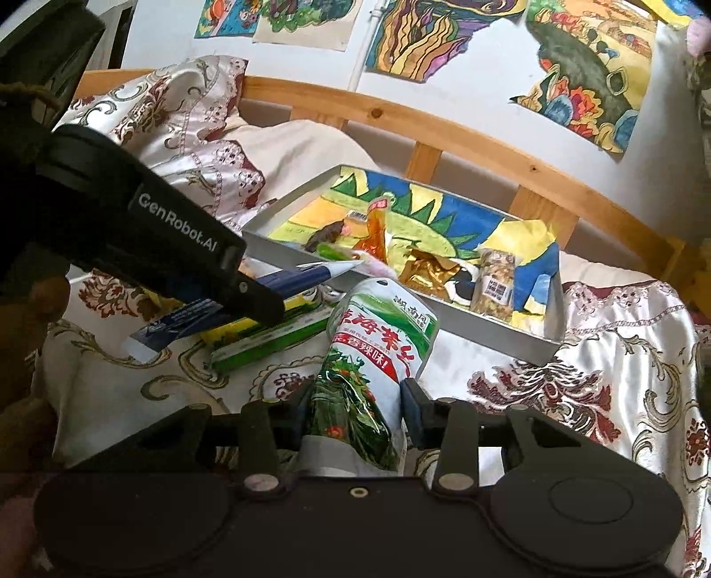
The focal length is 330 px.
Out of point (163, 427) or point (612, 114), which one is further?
point (612, 114)

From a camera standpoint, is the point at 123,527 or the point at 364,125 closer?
the point at 123,527

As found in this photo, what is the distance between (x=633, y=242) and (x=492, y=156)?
29.6 centimetres

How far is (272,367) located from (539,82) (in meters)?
0.624

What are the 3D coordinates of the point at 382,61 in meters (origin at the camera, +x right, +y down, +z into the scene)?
(0.046, -0.479, 0.520)

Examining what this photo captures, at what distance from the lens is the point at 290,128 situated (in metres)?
0.515

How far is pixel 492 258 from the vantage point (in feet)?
1.185

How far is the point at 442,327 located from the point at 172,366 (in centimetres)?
23.2

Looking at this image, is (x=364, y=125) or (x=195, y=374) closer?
(x=195, y=374)

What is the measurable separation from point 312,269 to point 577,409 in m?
0.239

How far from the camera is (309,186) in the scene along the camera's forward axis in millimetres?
454

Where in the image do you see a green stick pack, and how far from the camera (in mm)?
[267, 340], 246 mm

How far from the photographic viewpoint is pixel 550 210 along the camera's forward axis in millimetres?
470

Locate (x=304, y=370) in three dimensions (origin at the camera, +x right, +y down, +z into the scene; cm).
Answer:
(-4.1, 4.6, 23.9)

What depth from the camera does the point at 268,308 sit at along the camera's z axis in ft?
0.525

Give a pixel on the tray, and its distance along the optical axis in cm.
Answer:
(489, 325), 28.6 cm

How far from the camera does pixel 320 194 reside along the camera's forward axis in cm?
48.6

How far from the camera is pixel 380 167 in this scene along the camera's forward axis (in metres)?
0.569

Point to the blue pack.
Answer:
[307,278]

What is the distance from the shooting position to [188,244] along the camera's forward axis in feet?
0.310
